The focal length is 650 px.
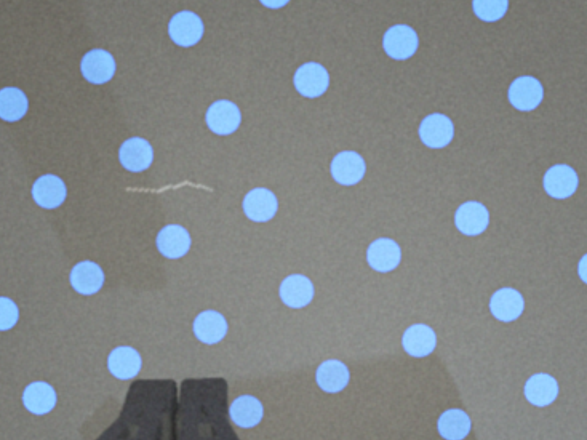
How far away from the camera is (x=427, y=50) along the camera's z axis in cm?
15.6

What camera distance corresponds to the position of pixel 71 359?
0.515 ft

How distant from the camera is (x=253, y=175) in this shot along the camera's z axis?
0.511ft

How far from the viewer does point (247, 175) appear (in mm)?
156

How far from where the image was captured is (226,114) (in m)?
0.15

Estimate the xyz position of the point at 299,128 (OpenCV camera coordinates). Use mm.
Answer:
(1, -22, 155)

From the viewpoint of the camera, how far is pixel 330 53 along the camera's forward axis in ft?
0.51

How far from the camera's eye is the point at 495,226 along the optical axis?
0.535 ft

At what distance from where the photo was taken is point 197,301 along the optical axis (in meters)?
0.16

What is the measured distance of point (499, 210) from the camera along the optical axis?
0.534 ft
